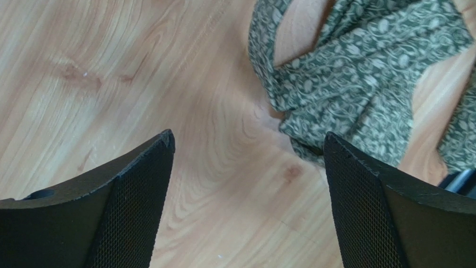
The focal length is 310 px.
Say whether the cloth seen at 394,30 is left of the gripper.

No.

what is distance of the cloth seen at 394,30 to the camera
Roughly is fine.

That's 185 mm.

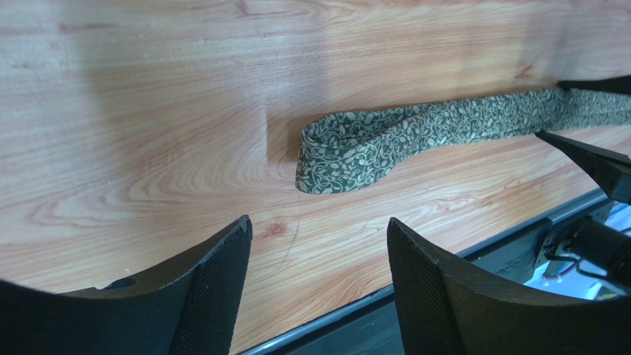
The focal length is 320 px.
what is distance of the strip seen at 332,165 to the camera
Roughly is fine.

That's 187 mm.

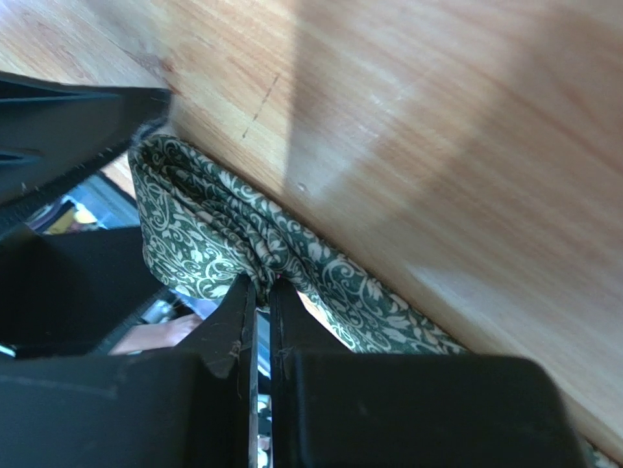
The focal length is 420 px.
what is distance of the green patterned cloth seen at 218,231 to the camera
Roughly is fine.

That's 133 mm.

